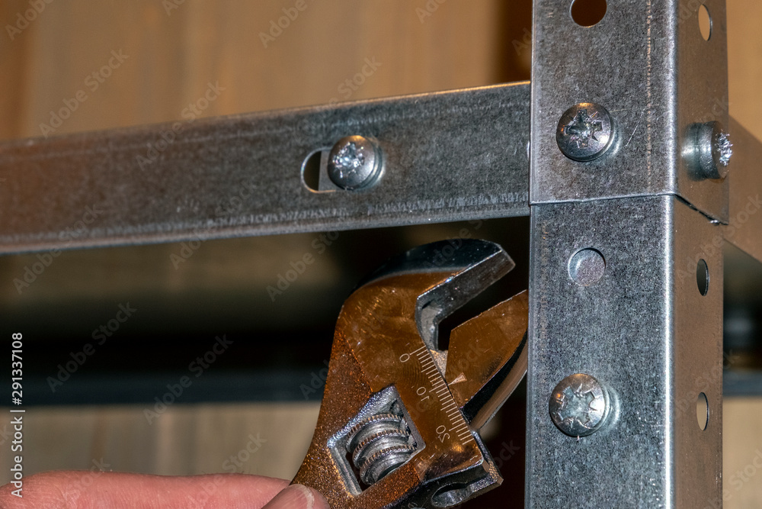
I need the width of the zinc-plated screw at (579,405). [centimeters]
1.3 cm
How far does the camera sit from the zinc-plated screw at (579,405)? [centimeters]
26.7 cm
